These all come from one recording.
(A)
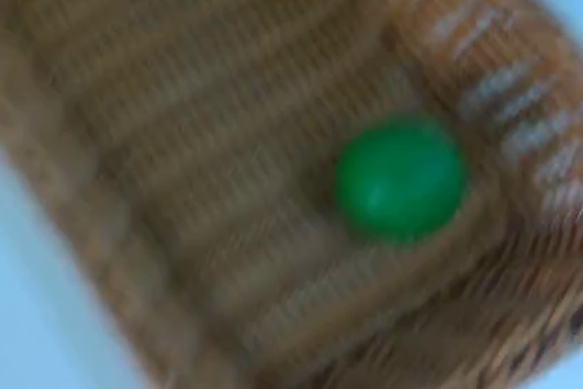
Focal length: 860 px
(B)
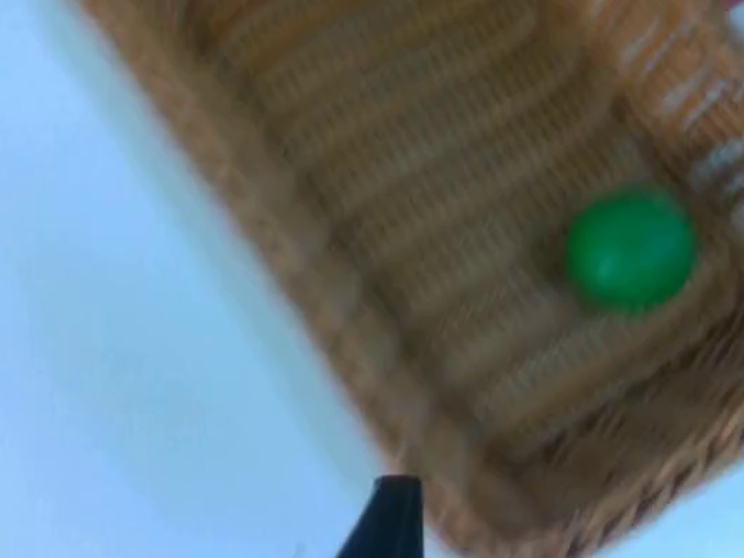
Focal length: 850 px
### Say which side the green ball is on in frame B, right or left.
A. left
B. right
B. right

